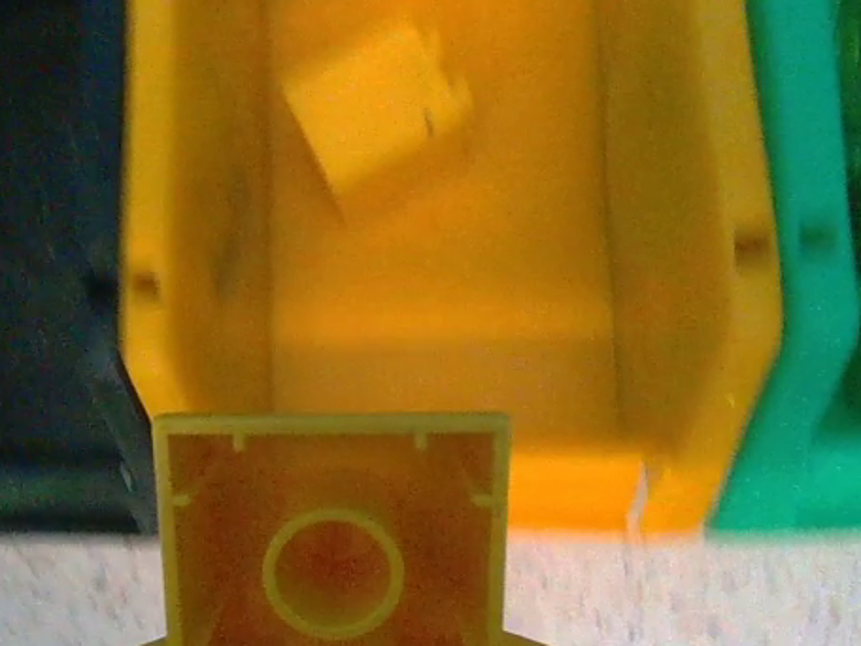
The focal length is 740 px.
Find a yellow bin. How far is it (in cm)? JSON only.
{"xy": [442, 174], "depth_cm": 21.6}
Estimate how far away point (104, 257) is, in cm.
15.0
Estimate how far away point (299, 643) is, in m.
0.071
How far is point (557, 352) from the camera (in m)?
0.207
